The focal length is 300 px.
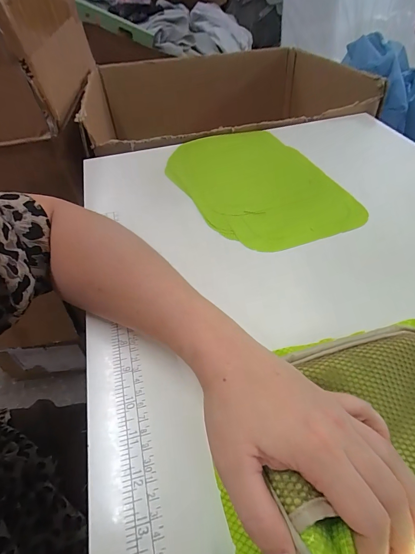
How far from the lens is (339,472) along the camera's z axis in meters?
0.15

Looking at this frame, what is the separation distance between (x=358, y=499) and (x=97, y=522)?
0.513 feet

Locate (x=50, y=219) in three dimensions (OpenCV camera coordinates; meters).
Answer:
(-0.138, -0.050, 0.268)

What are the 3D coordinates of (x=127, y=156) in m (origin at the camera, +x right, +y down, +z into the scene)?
(-0.139, -0.209, 0.530)

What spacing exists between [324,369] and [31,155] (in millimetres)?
601

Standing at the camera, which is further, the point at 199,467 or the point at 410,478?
the point at 199,467

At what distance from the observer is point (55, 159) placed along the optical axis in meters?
0.57

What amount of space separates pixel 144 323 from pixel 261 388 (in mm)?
99

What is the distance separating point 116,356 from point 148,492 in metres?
0.11

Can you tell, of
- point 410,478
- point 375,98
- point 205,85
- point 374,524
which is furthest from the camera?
point 205,85

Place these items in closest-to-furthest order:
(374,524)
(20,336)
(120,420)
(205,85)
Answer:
1. (374,524)
2. (120,420)
3. (20,336)
4. (205,85)

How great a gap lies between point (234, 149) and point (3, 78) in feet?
1.24

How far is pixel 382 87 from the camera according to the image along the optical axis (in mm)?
612

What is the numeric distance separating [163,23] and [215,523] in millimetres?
2394

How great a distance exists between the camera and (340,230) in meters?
0.37

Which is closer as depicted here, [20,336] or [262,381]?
[262,381]

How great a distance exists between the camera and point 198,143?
0.55m

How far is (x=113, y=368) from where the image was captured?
0.26 metres

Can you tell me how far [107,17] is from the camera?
1.42 m

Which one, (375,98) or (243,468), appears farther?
(375,98)

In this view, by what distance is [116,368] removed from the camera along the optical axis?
0.26 meters

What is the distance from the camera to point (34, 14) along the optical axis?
572mm

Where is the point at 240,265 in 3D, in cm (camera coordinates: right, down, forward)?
(4.0, -1.3, 37.1)
